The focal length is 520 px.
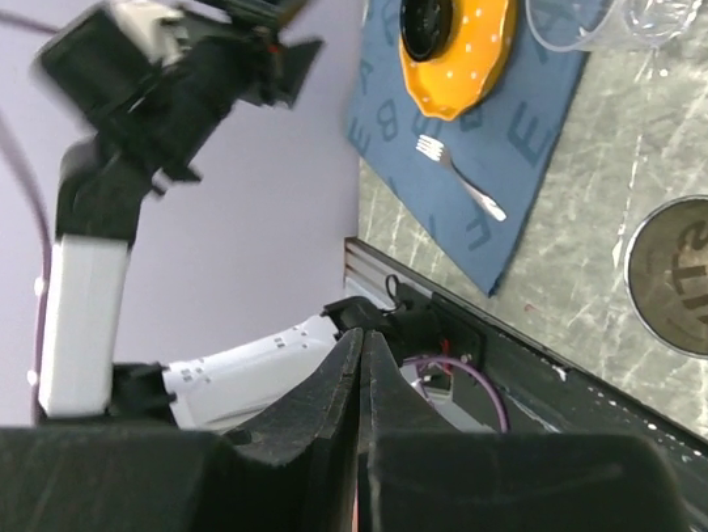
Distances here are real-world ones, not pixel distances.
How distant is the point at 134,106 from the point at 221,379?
28.1cm

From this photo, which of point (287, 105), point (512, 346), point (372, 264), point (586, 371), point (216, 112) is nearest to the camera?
point (216, 112)

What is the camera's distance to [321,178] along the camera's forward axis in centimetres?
87.0

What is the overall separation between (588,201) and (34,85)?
676 mm

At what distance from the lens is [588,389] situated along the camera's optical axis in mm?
460

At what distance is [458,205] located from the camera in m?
0.60

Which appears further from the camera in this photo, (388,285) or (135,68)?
(388,285)

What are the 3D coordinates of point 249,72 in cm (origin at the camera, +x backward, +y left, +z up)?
(-45.3, 9.0, 16.7)

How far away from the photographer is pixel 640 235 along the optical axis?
0.967 ft

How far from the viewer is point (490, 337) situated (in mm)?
581

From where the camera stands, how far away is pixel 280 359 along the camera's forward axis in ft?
1.83

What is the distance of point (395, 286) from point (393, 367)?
2.161 feet

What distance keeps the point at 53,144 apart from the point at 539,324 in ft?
2.15

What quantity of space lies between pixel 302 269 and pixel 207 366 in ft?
1.24

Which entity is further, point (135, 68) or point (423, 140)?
point (423, 140)

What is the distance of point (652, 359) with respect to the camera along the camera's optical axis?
1.300 ft

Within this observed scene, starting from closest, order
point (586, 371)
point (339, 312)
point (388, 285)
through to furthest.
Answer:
point (586, 371), point (339, 312), point (388, 285)

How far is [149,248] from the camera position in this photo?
0.79 meters

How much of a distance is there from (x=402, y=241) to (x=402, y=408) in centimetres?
66.8

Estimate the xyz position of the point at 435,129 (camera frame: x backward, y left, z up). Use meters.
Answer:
(-0.630, -0.100, 0.167)

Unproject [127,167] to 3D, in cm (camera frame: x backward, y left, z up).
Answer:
(-40.0, 17.2, 7.5)

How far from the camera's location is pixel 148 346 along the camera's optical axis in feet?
2.73

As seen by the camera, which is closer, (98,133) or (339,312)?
(98,133)
